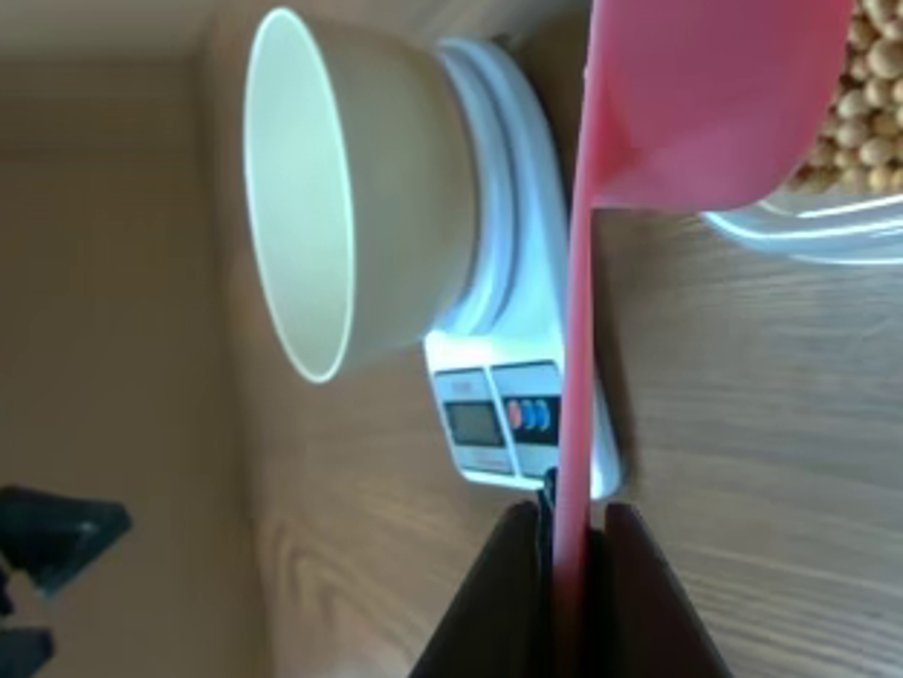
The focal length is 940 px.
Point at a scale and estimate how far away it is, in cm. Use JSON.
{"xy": [499, 337], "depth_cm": 43.7}
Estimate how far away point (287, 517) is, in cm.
94.7
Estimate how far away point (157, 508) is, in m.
1.09
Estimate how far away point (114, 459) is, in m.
1.07
